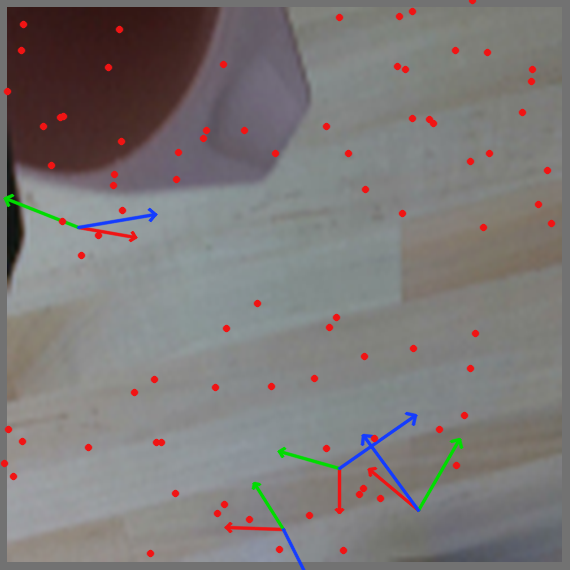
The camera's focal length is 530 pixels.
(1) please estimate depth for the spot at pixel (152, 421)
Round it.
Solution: 28 centimeters
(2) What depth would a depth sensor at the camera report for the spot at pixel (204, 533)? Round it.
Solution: 32 centimeters
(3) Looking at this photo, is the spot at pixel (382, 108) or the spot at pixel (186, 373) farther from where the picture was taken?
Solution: the spot at pixel (186, 373)
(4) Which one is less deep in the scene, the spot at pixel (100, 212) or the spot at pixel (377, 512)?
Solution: the spot at pixel (100, 212)
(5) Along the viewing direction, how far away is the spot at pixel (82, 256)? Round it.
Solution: 24 centimeters
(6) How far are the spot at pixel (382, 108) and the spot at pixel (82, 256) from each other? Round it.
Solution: 14 centimeters
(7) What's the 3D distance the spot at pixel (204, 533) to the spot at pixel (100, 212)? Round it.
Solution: 16 centimeters
